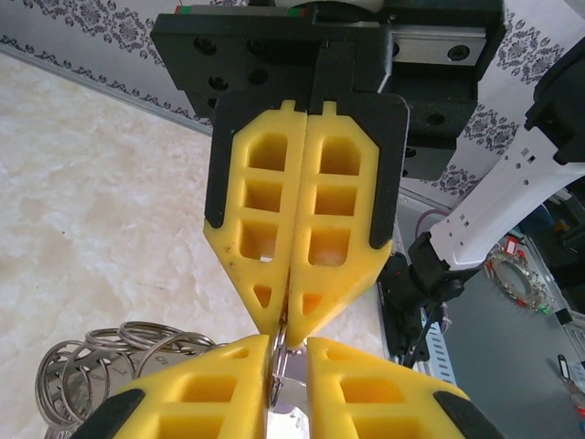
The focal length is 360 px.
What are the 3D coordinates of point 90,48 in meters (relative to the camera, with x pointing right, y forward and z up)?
(-0.338, 0.615, 0.300)

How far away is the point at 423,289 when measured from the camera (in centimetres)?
52.5

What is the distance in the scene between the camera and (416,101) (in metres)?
0.118

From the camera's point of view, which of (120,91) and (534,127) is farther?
(120,91)

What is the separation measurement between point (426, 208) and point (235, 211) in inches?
31.42

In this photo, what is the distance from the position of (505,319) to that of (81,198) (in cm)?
75.9

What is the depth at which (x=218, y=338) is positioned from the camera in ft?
1.364

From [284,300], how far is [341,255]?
0.066 ft

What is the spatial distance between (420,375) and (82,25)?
725 millimetres

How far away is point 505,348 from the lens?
642 millimetres

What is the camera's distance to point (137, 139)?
0.552 m

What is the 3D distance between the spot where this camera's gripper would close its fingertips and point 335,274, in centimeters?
2.4

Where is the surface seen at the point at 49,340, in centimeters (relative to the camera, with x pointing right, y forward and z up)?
(-22.6, 33.9, -11.3)

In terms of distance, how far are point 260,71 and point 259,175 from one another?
0.112 ft

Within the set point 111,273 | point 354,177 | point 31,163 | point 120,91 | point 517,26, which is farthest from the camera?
point 120,91

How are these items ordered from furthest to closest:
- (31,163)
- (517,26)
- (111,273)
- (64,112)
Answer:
(517,26)
(64,112)
(31,163)
(111,273)

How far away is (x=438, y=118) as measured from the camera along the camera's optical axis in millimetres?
125

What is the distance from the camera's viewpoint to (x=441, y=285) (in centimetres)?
49.4

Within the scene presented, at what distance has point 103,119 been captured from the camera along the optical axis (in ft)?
1.791

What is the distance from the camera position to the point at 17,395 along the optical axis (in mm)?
305

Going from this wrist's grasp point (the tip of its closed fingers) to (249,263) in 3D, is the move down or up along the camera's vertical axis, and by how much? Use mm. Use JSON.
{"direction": "up", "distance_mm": 23}

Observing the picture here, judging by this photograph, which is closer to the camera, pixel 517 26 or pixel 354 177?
pixel 354 177

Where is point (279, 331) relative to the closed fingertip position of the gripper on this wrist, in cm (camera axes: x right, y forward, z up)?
(-0.3, 0.3, 0.5)

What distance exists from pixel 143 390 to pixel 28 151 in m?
0.507

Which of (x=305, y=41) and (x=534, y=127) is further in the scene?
(x=534, y=127)

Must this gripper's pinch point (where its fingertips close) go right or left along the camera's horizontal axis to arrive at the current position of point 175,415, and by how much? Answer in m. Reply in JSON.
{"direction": "left", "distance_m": 0.019}

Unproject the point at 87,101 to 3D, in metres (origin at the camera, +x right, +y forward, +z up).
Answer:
(-0.309, 0.553, 0.189)
